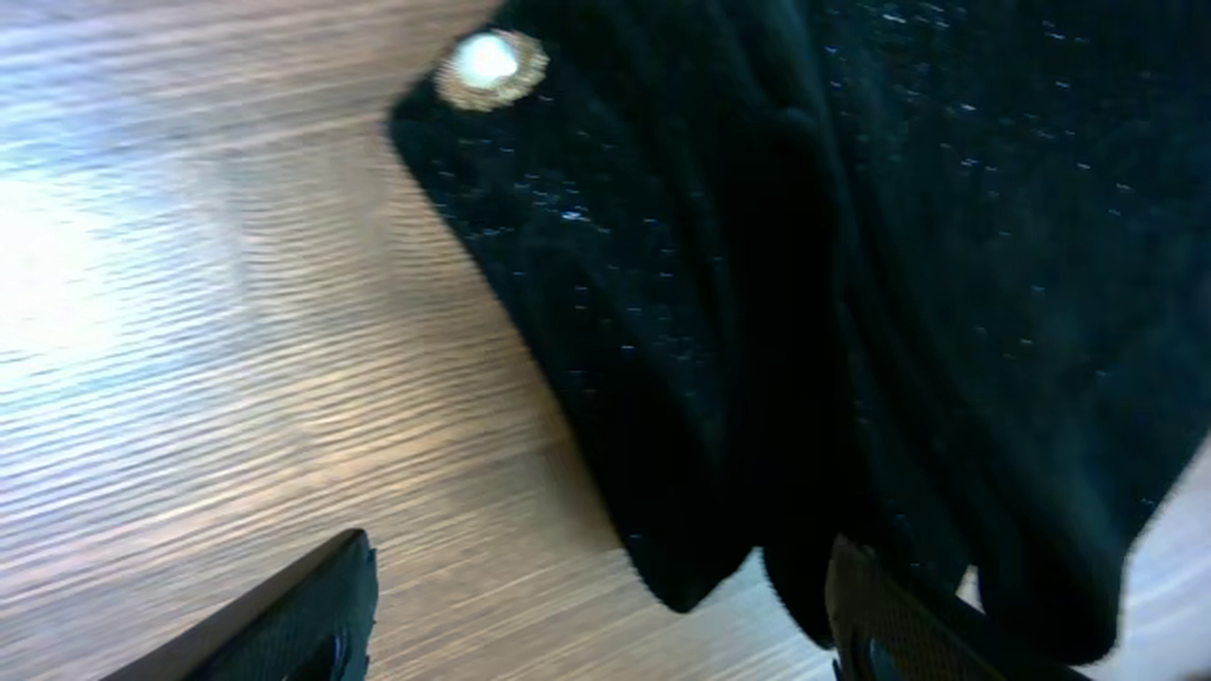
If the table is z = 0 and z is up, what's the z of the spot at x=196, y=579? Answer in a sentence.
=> It's 0.0 centimetres up.
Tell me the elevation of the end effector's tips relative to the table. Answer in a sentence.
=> The drop is 10.3 centimetres.
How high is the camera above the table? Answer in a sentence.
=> It's 18.2 centimetres up.
